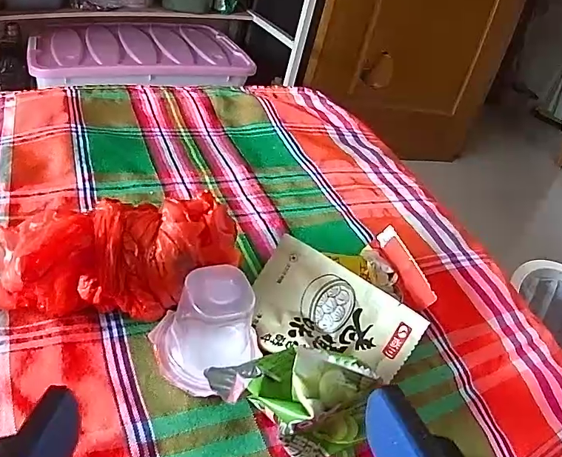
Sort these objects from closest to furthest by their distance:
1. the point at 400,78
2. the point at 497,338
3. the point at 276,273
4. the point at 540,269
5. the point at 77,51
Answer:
the point at 276,273
the point at 497,338
the point at 540,269
the point at 77,51
the point at 400,78

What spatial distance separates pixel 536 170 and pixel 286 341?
234.5 cm

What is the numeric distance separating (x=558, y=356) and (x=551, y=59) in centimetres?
356.4

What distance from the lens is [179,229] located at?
176 millimetres

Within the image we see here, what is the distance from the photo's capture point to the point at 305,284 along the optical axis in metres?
0.21

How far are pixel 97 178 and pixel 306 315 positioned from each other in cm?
15.1

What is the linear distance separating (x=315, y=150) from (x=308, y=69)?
0.95 m

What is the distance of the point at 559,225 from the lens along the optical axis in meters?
1.68

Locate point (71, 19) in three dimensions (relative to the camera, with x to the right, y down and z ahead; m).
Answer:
(-0.525, -0.563, 1.014)

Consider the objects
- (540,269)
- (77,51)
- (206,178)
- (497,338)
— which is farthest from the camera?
(77,51)

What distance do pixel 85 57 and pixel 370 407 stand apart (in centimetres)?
99.9

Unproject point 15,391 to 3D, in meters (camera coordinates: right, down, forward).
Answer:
(-0.103, 0.063, 0.147)

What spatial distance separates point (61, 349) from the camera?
0.550 feet

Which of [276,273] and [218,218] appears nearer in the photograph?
[218,218]

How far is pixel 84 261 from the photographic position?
16.0cm

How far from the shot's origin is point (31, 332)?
169 millimetres

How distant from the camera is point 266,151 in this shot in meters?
0.34

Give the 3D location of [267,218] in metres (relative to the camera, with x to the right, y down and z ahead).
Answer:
(-0.008, -0.006, 0.273)

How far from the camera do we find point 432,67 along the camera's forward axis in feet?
4.50

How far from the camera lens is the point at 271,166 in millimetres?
324

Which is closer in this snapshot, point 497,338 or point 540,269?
point 497,338

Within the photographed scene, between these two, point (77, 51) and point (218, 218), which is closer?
point (218, 218)

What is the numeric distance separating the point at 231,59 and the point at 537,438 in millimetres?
1029
